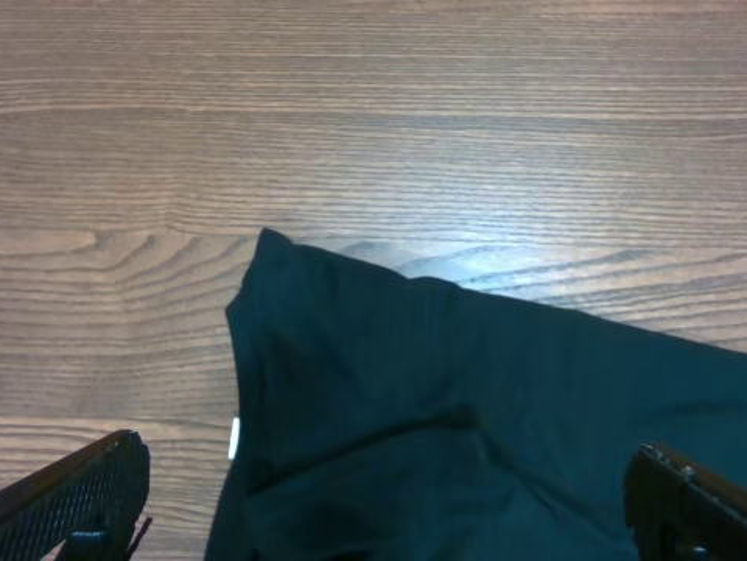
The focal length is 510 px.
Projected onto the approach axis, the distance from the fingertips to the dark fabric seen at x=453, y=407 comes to 7.4 in.
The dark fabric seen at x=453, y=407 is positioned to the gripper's right.
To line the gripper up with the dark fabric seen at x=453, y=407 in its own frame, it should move 1.6 in right and 5.7 in down.
